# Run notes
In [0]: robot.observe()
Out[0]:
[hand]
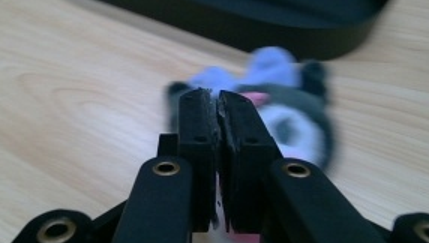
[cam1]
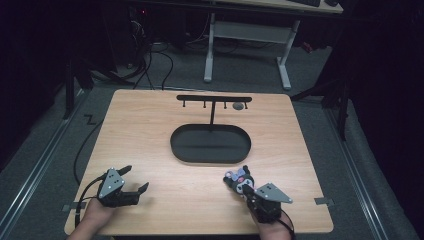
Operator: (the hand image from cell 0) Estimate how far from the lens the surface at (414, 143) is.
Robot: About 0.196 meters from the camera.
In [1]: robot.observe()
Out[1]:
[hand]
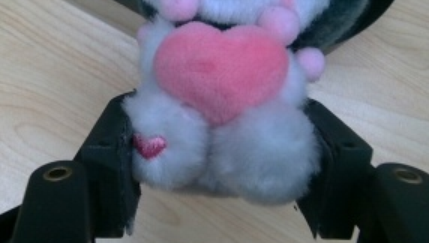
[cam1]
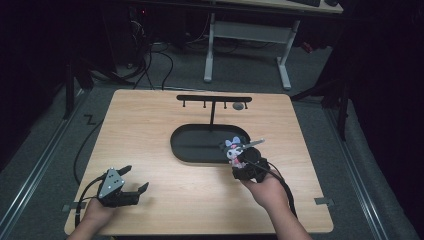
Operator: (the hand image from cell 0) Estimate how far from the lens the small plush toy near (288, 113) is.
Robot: Somewhere near 0.129 meters.
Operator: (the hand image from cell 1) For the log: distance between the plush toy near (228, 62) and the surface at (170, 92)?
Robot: About 0.014 meters apart.
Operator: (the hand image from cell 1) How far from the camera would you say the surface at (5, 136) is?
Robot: The surface at (5, 136) sits about 0.171 meters away.
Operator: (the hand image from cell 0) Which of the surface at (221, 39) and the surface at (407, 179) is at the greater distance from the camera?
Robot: My answer is the surface at (221, 39).
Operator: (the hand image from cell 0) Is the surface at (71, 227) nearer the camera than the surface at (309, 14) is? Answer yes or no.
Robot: yes
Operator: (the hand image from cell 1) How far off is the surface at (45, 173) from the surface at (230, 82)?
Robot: I'd say 0.044 meters.
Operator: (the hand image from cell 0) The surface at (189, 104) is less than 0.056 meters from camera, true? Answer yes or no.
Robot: no
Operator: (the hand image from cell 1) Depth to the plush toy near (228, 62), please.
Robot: It's roughly 0.065 meters from the lens.
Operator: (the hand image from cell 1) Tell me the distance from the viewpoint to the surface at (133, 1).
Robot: It's 0.180 meters away.
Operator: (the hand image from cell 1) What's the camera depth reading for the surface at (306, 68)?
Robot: Estimated at 0.081 meters.
